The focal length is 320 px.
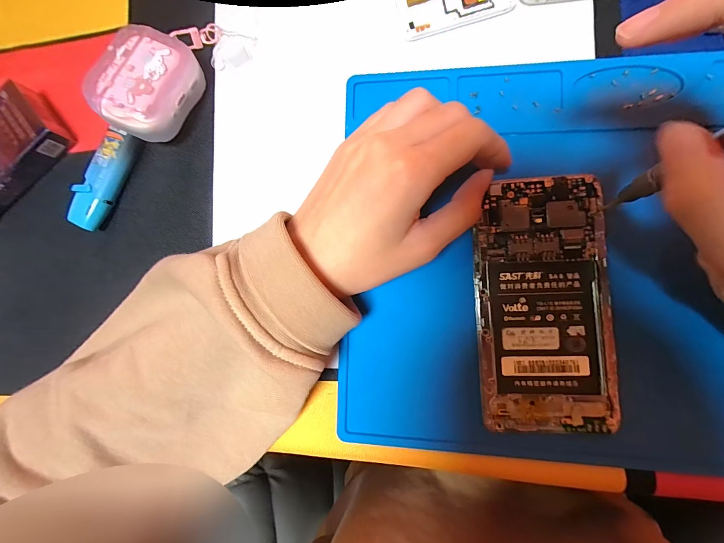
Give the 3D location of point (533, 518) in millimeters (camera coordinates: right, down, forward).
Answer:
(149, 215, 279)

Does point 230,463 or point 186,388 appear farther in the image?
point 230,463

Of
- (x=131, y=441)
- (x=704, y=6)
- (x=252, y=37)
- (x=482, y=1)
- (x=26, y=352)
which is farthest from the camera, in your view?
(x=26, y=352)

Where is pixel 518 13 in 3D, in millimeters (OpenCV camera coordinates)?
(94, -156, 194)

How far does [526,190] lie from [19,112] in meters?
0.34

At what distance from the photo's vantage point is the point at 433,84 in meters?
0.20

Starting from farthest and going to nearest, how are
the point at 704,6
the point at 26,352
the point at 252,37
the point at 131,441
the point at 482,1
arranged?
1. the point at 26,352
2. the point at 252,37
3. the point at 482,1
4. the point at 131,441
5. the point at 704,6

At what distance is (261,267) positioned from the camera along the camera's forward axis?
151 mm

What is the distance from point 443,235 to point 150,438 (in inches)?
7.50

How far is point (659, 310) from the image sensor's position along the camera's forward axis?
0.18 metres

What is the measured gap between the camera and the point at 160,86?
0.19 meters

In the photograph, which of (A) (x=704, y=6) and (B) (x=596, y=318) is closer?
(A) (x=704, y=6)

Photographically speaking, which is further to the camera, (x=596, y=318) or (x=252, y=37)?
(x=252, y=37)

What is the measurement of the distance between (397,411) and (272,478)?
334 mm

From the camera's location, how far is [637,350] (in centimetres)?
17.8

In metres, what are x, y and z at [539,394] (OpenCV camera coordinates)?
(0.099, 0.068, 0.178)

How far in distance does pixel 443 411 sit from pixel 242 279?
0.463 ft

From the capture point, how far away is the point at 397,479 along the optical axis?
11.24 inches

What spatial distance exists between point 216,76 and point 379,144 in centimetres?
15.5

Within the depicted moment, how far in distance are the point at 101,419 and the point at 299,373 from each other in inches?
4.19

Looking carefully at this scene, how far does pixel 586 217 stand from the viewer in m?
0.18

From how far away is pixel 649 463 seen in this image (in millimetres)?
176

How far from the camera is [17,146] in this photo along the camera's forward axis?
216 millimetres
